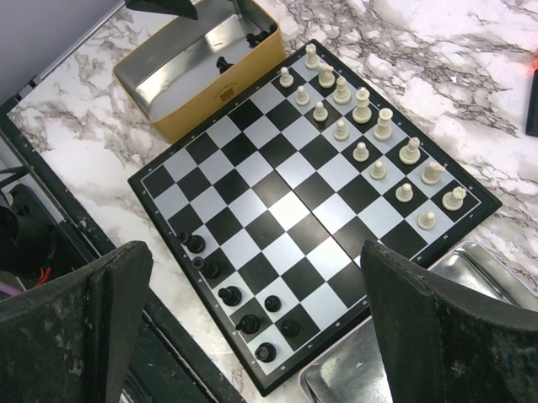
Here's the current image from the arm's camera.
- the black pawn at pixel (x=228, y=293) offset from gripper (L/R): Left by 3 centimetres.
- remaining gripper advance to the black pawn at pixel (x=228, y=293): 7 centimetres.
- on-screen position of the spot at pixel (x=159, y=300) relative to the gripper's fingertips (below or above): Below.
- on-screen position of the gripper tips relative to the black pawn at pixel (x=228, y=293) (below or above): Above.
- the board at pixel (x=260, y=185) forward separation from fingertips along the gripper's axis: 18 centimetres.
